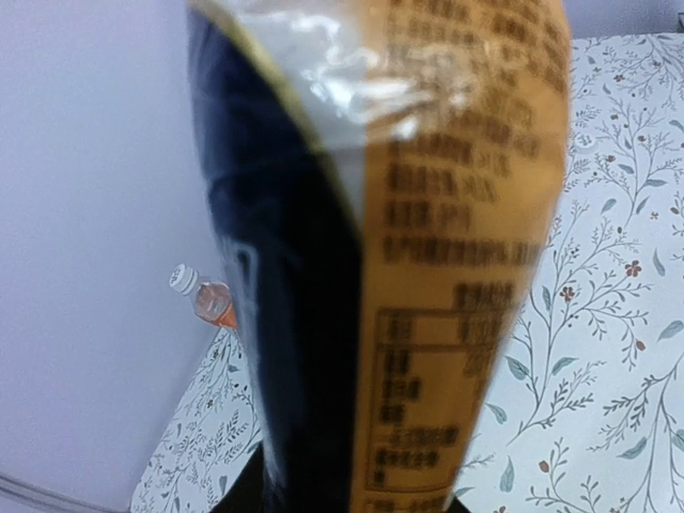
How far away does pixel (589, 158) sit from the point where this was shot?
365 mm
How far does the camera sit from pixel (110, 399)?
505 mm
what depth is pixel (148, 347) at
553 mm
So how far is pixel (174, 467) from pixel (589, 158)?
754 mm
If I'm looking through this camera, how far away is pixel (174, 467)?
487 mm
Which is farther away in this picture, pixel (106, 388) or pixel (528, 359)?
pixel (106, 388)
